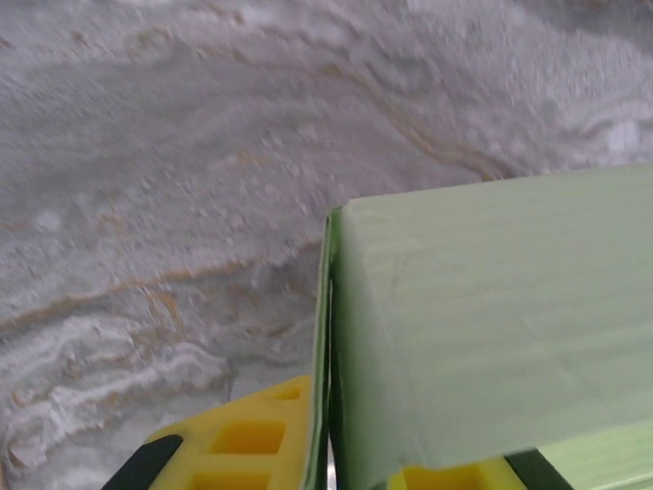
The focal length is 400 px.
From the camera, how far is point <466, 130> (millimeters)?
=> 216 mm, roughly.
checking depth order, point <82, 153> or point <243, 437> nearer the camera?
=> Point <243, 437> is closer to the camera.
point <550, 56> or point <267, 141> nearer to camera
=> The nearer one is point <267, 141>.
What's the depth of point <242, 136> in this frame (millimeters)?
=> Roughly 194 mm.
If I'm looking through this camera, how far away is point <42, 258> (millimeters)?
=> It's about 177 mm away.
Say how far point <466, 130> is from point <550, 56>. (Unit: millimeters)
=> Close to 70 mm.
